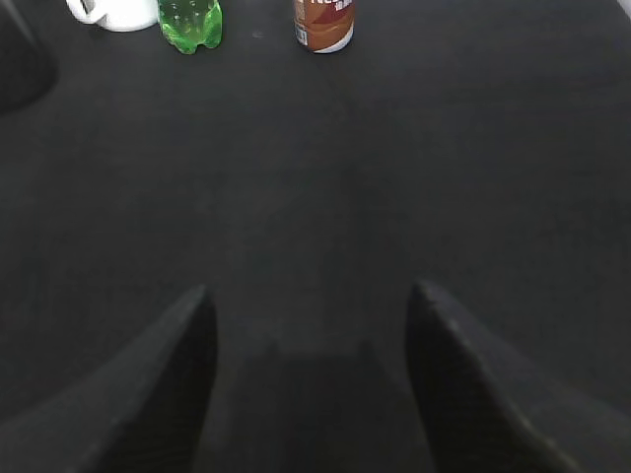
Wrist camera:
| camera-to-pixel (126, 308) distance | 0.313 meters |
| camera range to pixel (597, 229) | 0.314 meters |
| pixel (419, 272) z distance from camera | 0.308 meters |
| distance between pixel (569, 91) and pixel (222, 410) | 0.349 meters |
